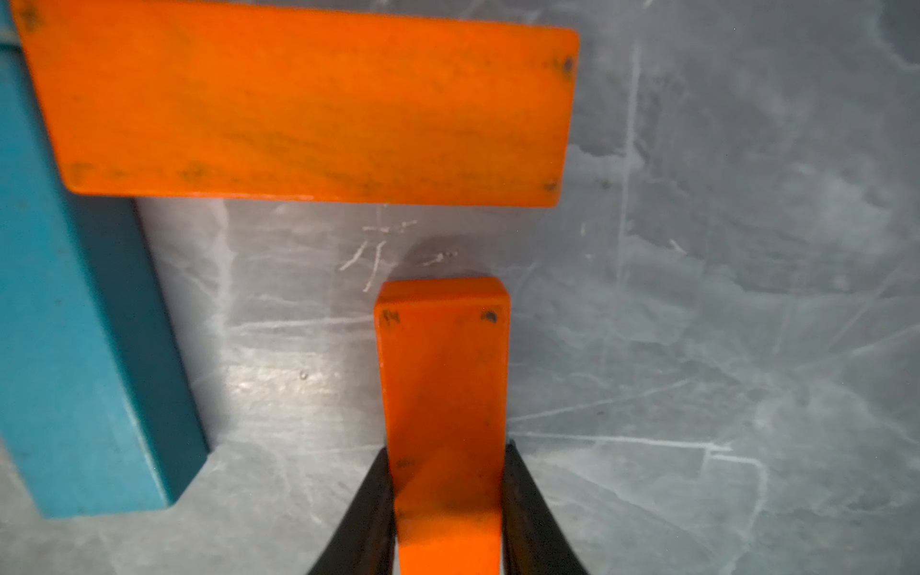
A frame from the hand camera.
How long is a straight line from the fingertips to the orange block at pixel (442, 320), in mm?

50 millimetres

